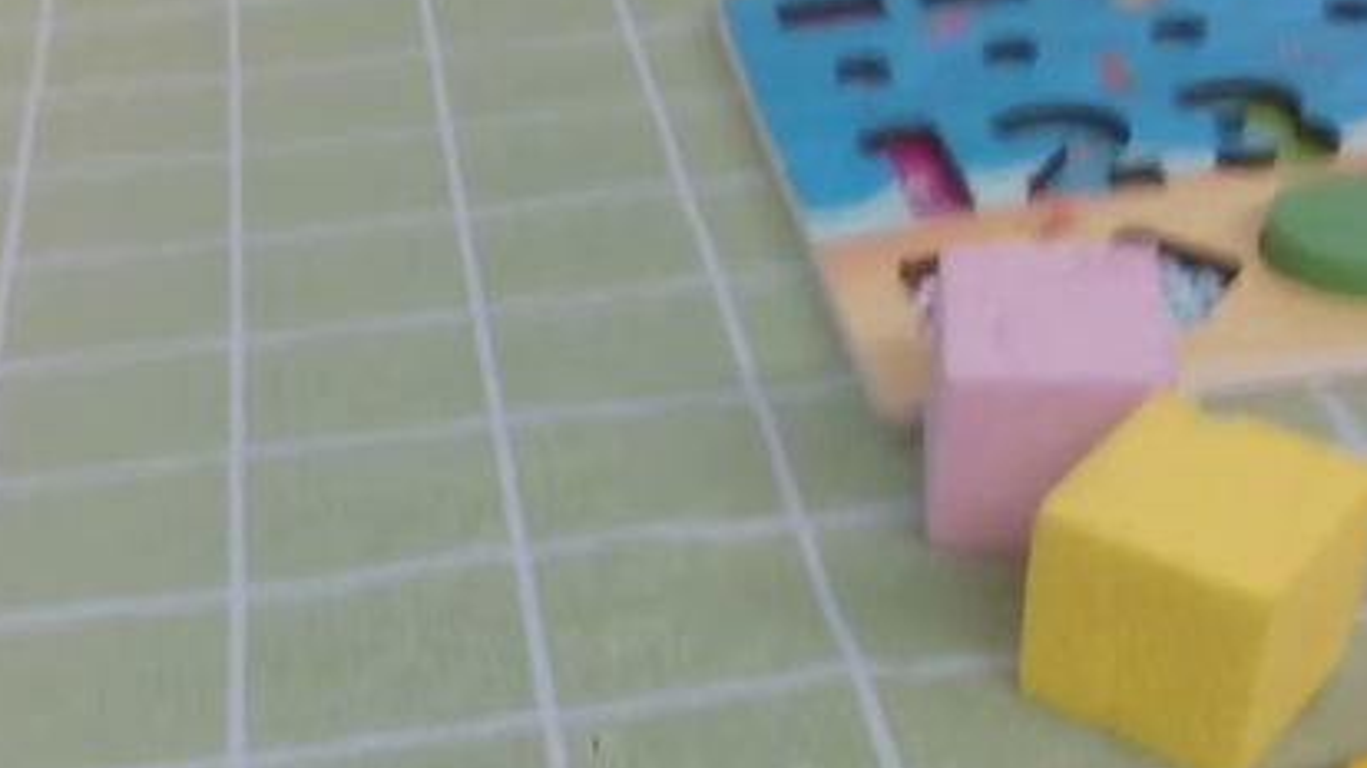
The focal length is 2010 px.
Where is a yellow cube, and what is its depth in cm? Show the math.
Pixel: (1196, 580)
Edges: (1130, 744), (1252, 418)
Span in the image = √((1252 − 1130)² + (744 − 418)²) = 348 px
True span ≈ 5.2 cm
Distance from the camera = focal length × true span ÷ span in the image = 2010 × 5.2 ÷ 348 = 30.0 cm
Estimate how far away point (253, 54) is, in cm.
51.4
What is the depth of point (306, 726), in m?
0.321
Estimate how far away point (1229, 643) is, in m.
0.281
